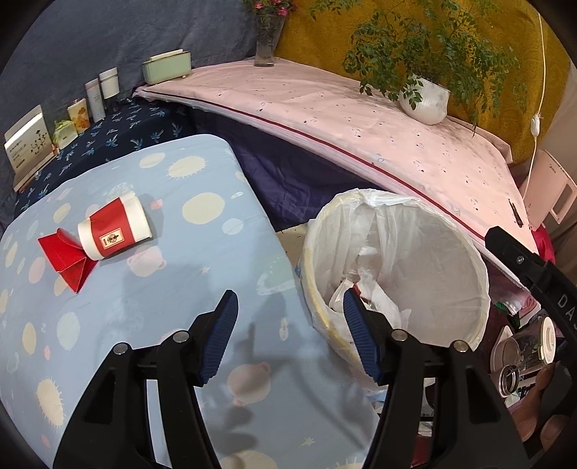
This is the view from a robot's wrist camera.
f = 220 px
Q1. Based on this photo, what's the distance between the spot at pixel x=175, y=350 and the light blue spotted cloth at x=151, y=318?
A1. 141mm

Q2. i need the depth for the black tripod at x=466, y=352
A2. not visible

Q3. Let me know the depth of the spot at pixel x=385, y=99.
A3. 607mm

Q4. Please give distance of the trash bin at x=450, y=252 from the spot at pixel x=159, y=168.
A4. 476mm

